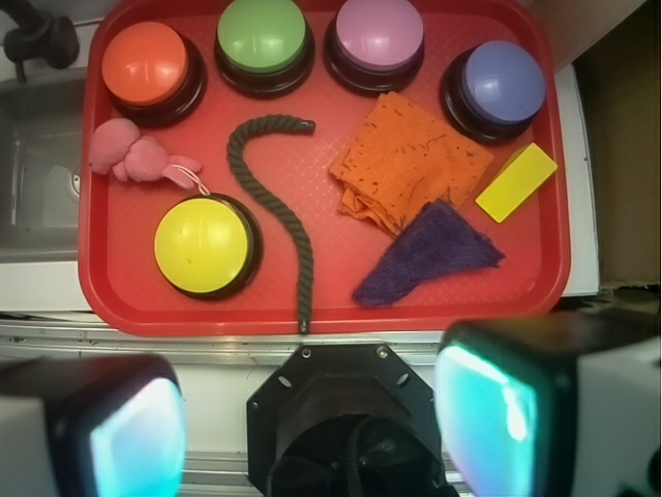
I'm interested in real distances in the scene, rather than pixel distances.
[request] How far is pixel (357,96) to pixel (237,180)?
[reply] 128 mm
[request] Pixel (435,166): more than 200 mm from the lens or not? Answer yes or no.
[reply] yes
[request] Work out how far pixel (30,331) is from the camera's viewpoint.
[reply] 292 mm
[request] Are the camera and pixel (237,180) less than 500 mm apart? Answer yes or no.
[reply] yes
[request] What is the distance between the camera and pixel (357,96)?
[reply] 295 mm
[request] Could you work out the distance between pixel (30,331) and pixel (435,166)?
[reply] 388 mm
[request] What distance is pixel (48,146) from the camera at?
[reply] 297 mm
